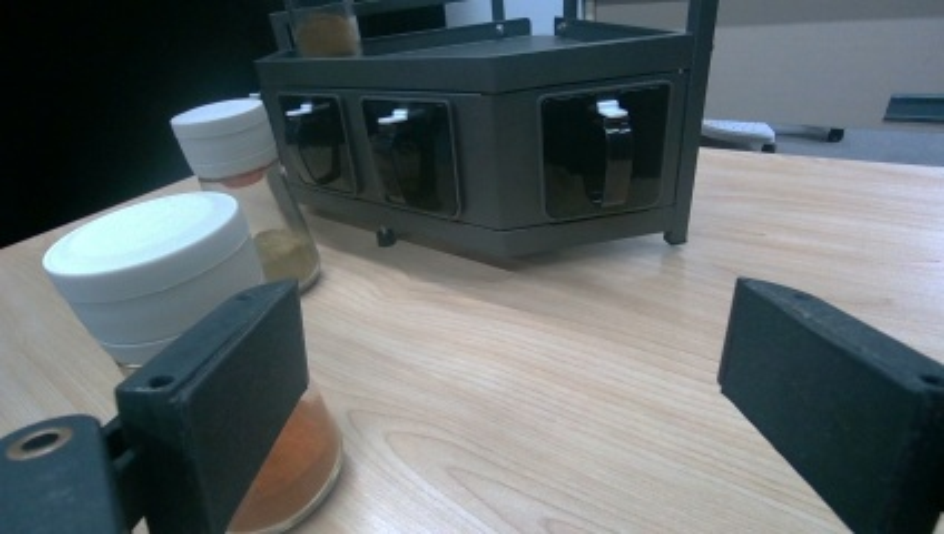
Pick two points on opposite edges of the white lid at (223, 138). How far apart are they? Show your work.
True size: about 5.4 cm
Endpoints: (183, 152), (267, 124)
Size in the image = sqrt((267 - 183)^2 + (152 - 124)^2) = 89 px
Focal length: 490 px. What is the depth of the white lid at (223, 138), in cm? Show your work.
Depth = focal length * true size / size in the image = 490 * 5.4 / 89 = 29.7 cm
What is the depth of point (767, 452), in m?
0.22
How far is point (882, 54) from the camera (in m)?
1.26
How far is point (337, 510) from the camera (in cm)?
21.5
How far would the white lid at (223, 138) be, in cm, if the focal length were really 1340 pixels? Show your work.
Depth = focal length * true size / size in the image = 1340 * 5.4 / 89 = 81.3 cm
